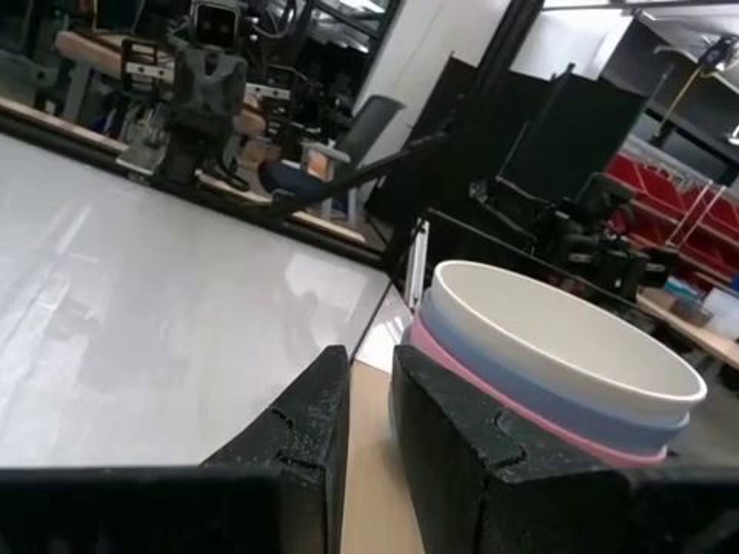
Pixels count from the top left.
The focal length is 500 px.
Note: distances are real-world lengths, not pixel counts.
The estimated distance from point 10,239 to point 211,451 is two hundred eighty-eight millimetres.
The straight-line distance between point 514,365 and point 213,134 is five hundred eighty-one millimetres.
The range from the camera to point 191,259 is five hundred sixty-nine millimetres.
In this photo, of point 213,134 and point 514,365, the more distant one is point 213,134.
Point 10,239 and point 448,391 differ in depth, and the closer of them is point 448,391.
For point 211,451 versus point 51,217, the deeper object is point 51,217.
